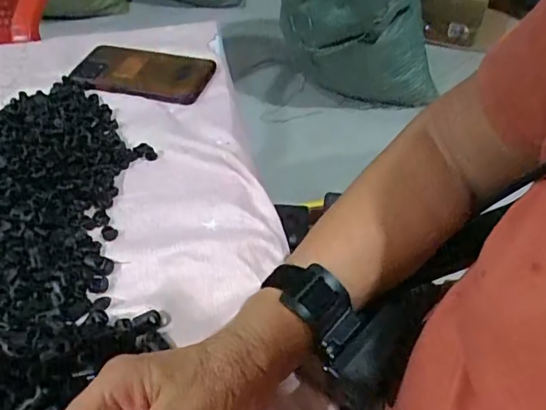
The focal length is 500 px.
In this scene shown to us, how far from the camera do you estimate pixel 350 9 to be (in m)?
1.084

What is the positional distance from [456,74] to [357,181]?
1.197 meters

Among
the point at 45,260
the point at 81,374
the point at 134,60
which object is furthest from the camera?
the point at 134,60

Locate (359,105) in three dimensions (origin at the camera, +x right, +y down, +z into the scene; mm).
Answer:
(236, -273, 1372)

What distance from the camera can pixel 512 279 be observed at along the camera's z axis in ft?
0.829

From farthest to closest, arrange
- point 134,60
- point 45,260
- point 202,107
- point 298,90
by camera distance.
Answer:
point 298,90 → point 134,60 → point 202,107 → point 45,260

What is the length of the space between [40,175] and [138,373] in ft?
0.820

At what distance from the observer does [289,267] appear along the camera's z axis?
1.114 ft

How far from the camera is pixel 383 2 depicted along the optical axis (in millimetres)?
1069

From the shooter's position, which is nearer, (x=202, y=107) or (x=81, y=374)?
(x=81, y=374)

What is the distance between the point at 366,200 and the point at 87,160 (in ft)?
0.912

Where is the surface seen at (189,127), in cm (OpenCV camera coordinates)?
(-8.6, -8.0, 51.7)

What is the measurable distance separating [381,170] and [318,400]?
0.169m

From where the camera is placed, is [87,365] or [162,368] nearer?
[162,368]

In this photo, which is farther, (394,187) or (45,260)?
(45,260)

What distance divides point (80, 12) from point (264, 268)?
182.1 cm

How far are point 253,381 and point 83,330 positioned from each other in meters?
0.142

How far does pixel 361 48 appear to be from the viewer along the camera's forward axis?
1.158m

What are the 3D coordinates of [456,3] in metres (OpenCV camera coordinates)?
(0.516, -0.567, 1.413)

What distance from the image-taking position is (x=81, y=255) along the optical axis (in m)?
0.414

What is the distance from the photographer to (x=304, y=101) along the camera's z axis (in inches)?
54.20

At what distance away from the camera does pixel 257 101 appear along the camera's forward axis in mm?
1361

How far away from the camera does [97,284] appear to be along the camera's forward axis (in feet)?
1.314
